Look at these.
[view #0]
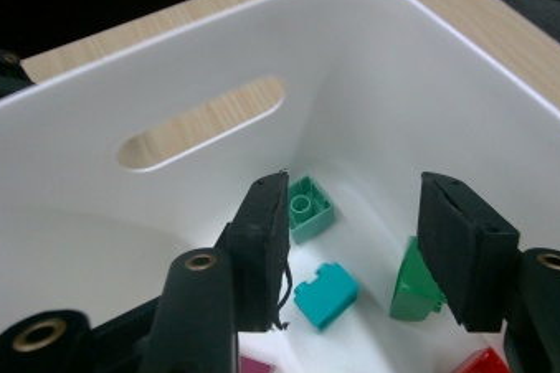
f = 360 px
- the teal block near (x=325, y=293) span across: 0.032 m
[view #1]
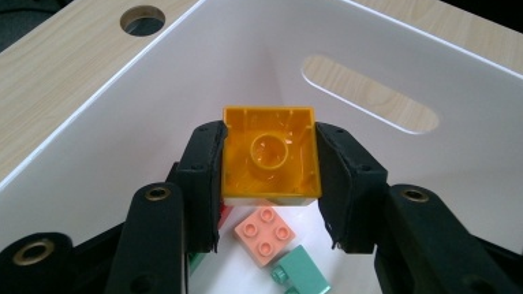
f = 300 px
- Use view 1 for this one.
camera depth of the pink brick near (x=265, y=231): 0.207 m
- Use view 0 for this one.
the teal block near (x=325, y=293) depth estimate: 0.196 m
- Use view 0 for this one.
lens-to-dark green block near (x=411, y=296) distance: 0.179 m
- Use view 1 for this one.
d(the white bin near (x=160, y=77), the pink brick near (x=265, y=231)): 0.131 m
